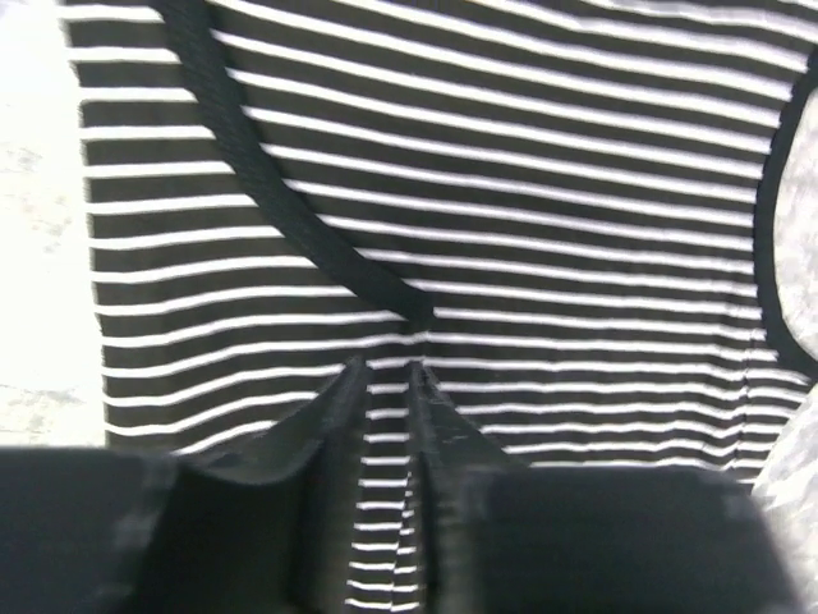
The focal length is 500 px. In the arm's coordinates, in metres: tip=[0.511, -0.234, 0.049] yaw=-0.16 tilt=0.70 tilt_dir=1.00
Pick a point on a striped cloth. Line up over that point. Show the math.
Striped cloth: at (552, 173)
Where the gripper would land: (361, 336)
Gap right in the image ≈ 0.071 m
Gap up in the image ≈ 0.057 m
Image right, in the arm's axes = (cos(yaw), sin(yaw)) = (cos(-0.16), sin(-0.16)) = (0.987, -0.159)
Image up, in the arm's axes = (-sin(yaw), cos(yaw)) = (0.159, 0.987)
Move = gap right × image right + gap up × image up = 0.071 × (0.987, -0.159) + 0.057 × (0.159, 0.987) = (0.079, 0.045) m
Target = tip + move = (0.511, -0.234) + (0.079, 0.045) = (0.590, -0.189) m
Distance to move = √(0.079² + 0.045²) = 0.091 m
Lined up before the move (within 0.02 m)? 0.091 ≥ 0.02, so no
